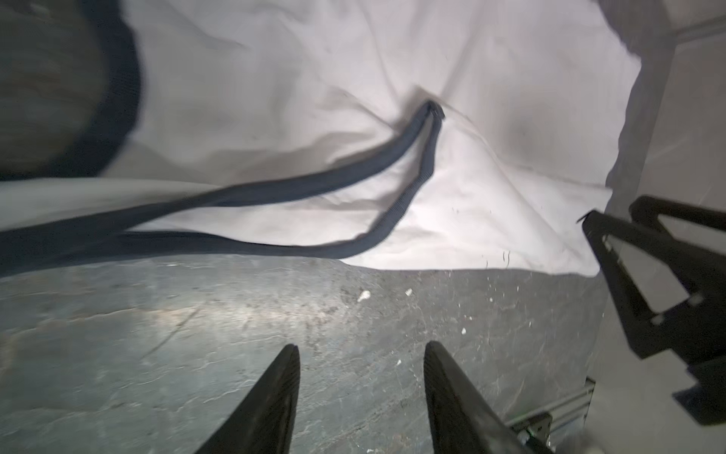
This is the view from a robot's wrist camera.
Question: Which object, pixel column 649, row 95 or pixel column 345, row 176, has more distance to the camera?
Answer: That would be pixel column 649, row 95.

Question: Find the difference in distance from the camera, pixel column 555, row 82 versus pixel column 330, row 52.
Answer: 5.7 in farther.

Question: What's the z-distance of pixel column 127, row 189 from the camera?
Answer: 5.7 in or so.

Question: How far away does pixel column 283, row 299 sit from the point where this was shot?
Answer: Pixel column 283, row 299 sits about 7.7 in away.

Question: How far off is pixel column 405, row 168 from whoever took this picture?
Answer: I'd say 9.2 in.

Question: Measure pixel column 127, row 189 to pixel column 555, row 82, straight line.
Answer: Close to 18.0 in.

